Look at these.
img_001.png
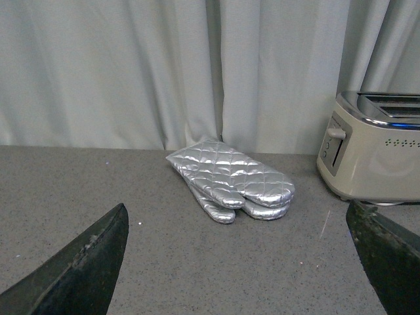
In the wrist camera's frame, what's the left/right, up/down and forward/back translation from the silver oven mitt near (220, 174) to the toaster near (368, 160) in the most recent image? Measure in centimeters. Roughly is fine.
right 26 cm / up 3 cm / back 9 cm

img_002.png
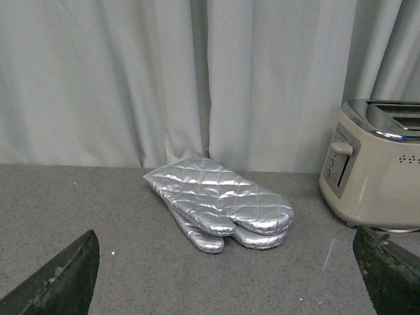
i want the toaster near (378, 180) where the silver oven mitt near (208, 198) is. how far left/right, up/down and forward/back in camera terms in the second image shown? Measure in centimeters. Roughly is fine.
left 26 cm / down 3 cm / forward 8 cm

